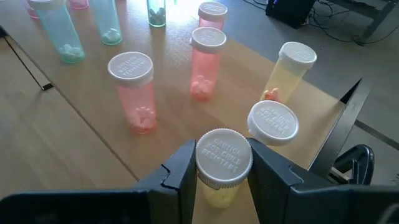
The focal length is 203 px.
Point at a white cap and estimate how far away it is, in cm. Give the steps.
Position in the image: (224, 168)
Edges: (219, 129), (229, 187)
Span in pixels = √((229 - 219)² + (187 - 129)²) = 59 px
Physical span ≈ 2.6 cm
Depth = focal length × physical span / span in pixels = 203 × 2.6 / 59 = 8.9 cm
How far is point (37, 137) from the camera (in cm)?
30.7
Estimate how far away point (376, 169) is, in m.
1.330
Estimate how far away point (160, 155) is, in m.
0.154
